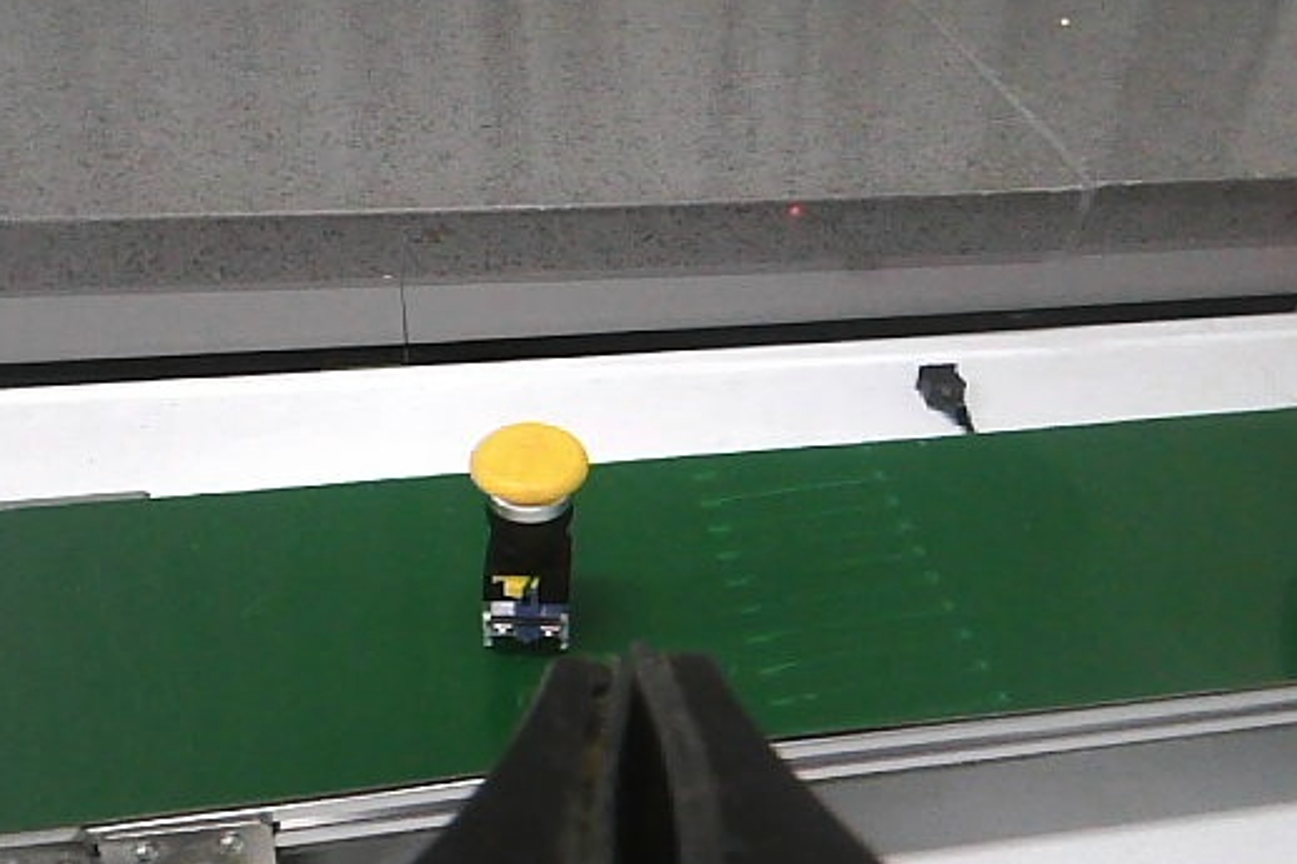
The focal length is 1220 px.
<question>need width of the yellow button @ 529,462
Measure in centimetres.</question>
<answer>About 3.7 cm.</answer>
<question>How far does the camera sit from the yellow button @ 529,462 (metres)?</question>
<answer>The depth is 0.392 m.</answer>
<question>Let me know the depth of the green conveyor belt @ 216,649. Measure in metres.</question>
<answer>About 0.421 m from the camera.</answer>
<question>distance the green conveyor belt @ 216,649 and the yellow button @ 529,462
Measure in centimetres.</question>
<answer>13.0 cm</answer>
